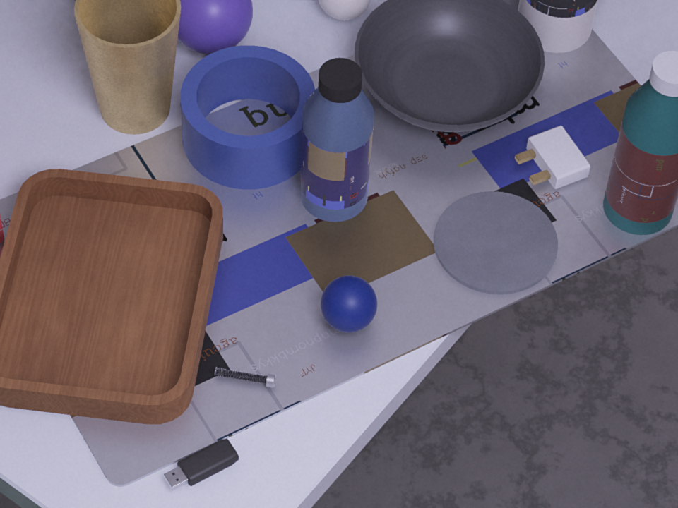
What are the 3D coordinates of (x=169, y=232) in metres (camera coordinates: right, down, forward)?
(-0.123, -0.016, 1.410)

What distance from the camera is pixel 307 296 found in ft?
4.543

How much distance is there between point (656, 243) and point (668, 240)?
1.7 cm

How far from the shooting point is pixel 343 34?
5.045 ft

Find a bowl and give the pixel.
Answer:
[450, 61]

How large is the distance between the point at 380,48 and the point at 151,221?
233mm

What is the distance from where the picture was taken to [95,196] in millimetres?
1422

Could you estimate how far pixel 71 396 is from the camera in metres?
1.300

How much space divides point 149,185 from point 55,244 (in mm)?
80

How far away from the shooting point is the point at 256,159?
1411mm

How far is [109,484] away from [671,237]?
4.586ft

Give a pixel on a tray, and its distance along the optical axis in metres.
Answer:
(106, 295), 1.376 metres

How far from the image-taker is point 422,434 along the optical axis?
2359 mm

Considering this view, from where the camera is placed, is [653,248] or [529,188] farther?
[653,248]

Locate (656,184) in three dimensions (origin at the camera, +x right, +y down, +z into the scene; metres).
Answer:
(0.225, -0.049, 1.379)

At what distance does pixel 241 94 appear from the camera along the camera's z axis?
4.874 feet

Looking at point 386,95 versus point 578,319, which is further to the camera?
point 578,319

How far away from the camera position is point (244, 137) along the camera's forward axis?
1.406 m
